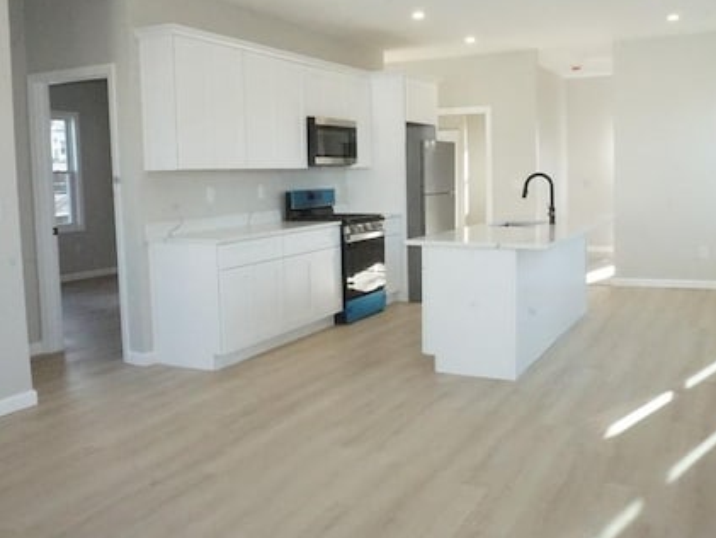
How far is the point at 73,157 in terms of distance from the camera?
9.42 m

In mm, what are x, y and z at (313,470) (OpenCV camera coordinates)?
(-189, 867, 3283)

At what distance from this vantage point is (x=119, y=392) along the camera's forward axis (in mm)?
4563

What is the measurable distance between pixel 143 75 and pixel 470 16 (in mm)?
2891

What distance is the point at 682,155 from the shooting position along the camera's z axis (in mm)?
7599

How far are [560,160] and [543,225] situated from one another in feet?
17.7

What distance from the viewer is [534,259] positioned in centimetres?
487

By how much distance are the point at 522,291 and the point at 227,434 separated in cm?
197

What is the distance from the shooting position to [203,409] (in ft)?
13.7

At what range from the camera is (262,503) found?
9.76ft

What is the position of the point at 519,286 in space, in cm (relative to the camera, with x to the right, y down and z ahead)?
(98, 11, 450)

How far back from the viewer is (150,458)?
348 cm

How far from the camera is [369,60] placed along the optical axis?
7757mm

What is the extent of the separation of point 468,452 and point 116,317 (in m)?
4.46

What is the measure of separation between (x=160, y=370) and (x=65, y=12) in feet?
8.37

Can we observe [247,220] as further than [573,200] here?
No

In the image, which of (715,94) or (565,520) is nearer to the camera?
(565,520)

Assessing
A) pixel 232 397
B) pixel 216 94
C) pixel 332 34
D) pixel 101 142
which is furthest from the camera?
pixel 101 142

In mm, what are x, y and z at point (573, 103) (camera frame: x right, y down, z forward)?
(3192, -2450, 10880)

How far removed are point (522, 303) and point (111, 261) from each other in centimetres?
694

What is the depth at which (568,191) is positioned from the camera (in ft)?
36.0

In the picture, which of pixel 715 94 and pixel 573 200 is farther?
pixel 573 200

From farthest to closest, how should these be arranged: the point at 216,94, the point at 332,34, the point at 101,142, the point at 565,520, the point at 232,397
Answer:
the point at 101,142
the point at 332,34
the point at 216,94
the point at 232,397
the point at 565,520
